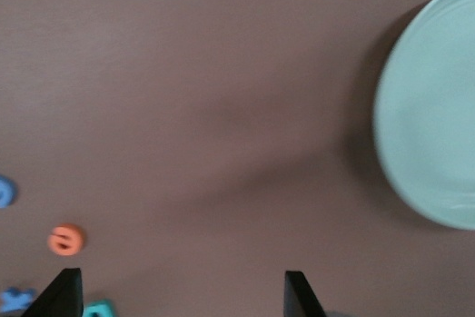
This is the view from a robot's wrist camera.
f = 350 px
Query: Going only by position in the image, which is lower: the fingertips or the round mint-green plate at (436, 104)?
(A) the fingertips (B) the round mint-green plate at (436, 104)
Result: (A)
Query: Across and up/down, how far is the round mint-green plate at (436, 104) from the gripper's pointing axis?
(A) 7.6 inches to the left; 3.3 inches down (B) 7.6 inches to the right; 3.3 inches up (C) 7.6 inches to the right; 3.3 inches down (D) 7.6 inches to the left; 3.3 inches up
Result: (B)
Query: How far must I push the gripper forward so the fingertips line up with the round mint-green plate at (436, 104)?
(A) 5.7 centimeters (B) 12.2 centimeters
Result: (B)
